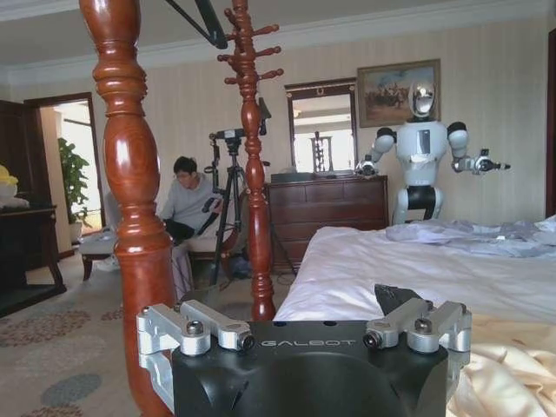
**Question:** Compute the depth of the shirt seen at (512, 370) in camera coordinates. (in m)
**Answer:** 0.39m

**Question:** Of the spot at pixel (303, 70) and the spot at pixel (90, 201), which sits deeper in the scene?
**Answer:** The spot at pixel (90, 201)

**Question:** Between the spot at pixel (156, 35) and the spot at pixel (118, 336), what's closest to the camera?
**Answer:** The spot at pixel (118, 336)

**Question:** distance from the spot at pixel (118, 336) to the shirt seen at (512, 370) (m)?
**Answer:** 2.23m

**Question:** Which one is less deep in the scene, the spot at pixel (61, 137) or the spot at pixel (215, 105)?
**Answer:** The spot at pixel (215, 105)

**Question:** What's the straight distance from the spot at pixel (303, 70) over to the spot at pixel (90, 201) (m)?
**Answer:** 4.00m

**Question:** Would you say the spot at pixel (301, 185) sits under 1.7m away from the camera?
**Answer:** No

